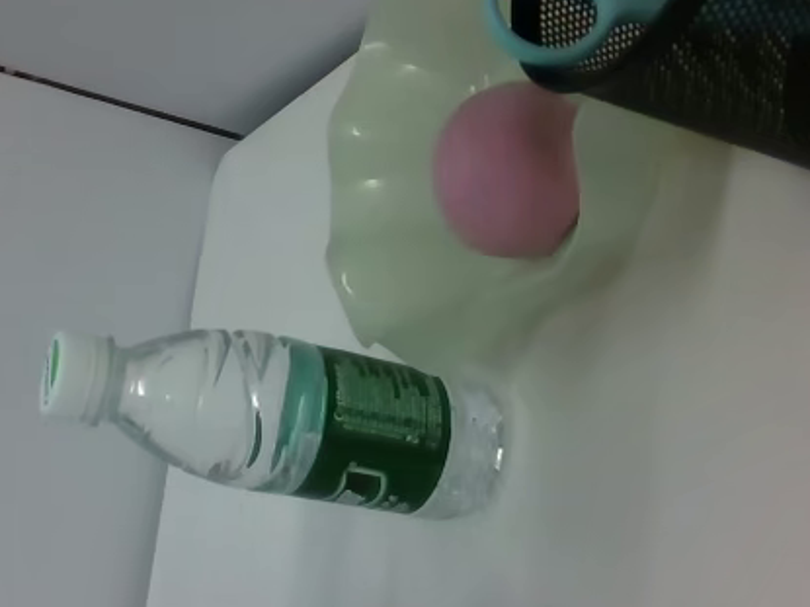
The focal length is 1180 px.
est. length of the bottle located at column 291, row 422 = 17.8 cm
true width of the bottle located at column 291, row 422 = 5.8 cm
